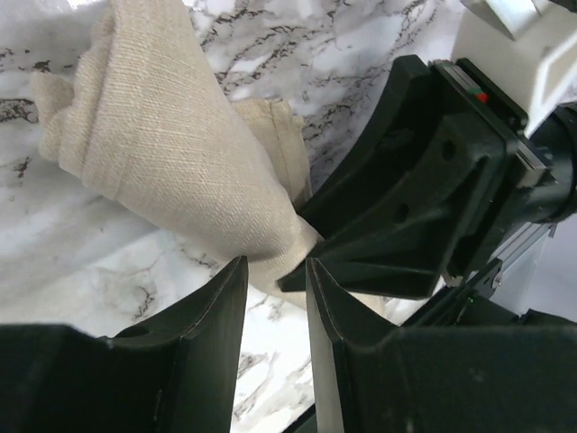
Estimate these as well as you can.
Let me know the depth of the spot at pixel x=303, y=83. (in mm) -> 187 millimetres
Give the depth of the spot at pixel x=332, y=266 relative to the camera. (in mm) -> 178 millimetres
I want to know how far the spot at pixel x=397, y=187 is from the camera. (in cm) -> 14.9 centimetres
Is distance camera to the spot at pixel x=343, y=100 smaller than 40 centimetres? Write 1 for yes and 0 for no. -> 1
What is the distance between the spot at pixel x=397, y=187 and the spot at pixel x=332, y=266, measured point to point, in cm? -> 5.3 centimetres
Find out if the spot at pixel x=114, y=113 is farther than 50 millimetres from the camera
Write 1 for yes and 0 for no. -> 1
